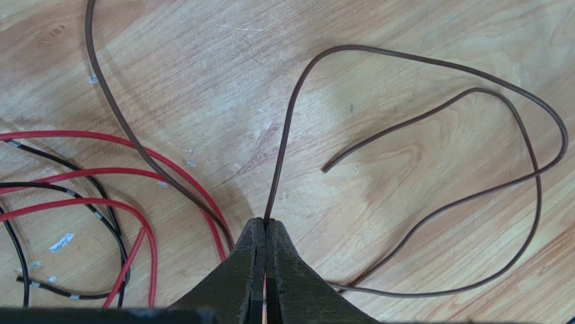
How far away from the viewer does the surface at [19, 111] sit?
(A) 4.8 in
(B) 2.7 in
(A)
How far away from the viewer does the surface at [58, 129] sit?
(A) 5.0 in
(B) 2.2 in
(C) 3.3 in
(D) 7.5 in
(A)
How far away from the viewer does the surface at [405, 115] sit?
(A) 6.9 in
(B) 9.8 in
(A)
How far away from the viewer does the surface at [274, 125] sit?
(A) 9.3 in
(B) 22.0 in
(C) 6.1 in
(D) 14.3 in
(C)
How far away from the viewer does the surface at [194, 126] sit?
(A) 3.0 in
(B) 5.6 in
(B)
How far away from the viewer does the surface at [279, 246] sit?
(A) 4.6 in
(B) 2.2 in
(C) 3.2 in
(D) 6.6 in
(A)
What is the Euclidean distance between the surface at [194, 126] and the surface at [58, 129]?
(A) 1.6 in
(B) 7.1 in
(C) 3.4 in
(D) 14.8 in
(A)
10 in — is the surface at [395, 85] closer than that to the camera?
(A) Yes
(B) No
(A)
